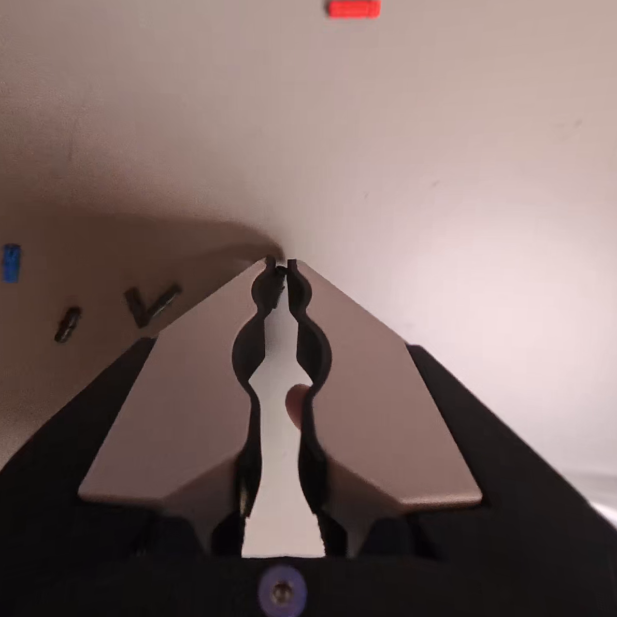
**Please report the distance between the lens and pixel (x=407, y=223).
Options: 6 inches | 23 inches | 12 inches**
6 inches

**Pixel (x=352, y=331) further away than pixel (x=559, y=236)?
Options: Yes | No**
No

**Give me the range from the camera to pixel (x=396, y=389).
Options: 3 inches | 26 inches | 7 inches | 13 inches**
3 inches

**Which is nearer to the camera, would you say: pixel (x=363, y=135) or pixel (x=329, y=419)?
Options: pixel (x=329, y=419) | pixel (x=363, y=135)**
pixel (x=329, y=419)

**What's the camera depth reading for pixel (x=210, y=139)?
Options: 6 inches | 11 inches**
6 inches

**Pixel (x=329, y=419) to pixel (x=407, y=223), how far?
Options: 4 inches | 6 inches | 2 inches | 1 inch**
4 inches

